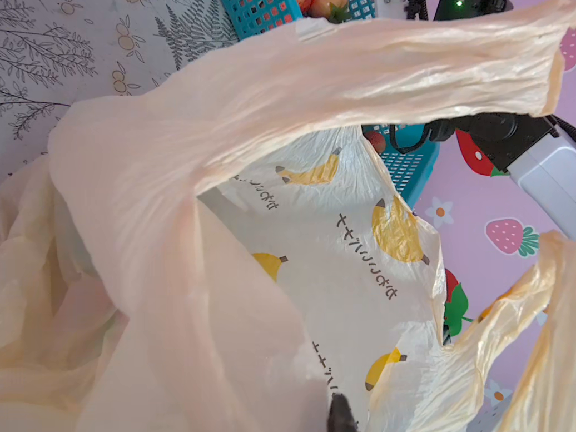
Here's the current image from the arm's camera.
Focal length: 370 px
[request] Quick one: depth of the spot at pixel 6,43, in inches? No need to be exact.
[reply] 11 in
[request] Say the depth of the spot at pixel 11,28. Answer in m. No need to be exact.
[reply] 0.27 m
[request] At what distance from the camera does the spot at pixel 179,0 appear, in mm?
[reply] 365 mm
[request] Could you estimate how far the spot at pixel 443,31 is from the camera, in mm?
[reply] 106 mm
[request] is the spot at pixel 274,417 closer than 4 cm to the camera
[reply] No
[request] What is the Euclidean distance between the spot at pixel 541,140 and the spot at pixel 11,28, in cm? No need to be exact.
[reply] 42 cm
